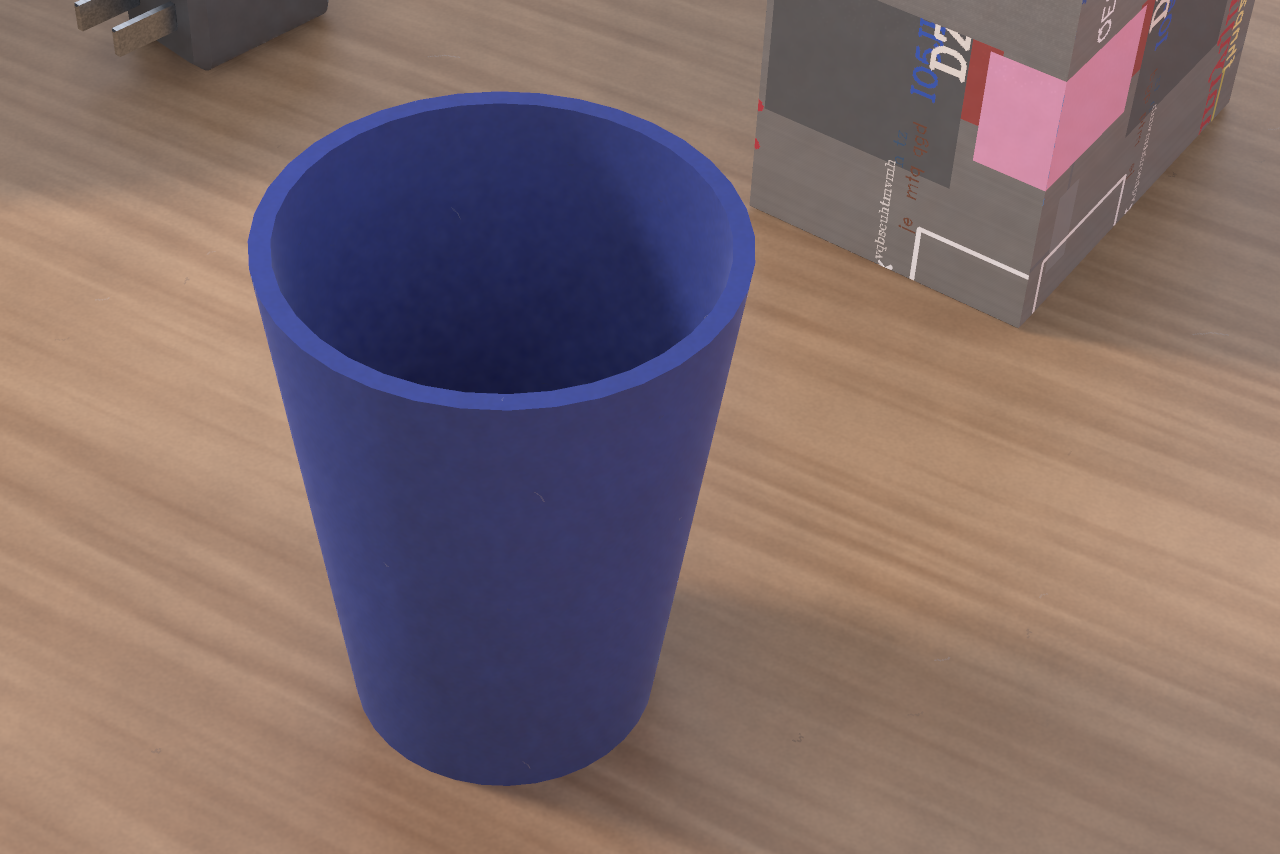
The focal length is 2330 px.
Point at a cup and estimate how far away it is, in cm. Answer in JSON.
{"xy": [489, 499], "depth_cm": 30.2}
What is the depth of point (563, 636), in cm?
32.8
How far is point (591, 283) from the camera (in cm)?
35.1
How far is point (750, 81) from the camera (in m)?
0.495
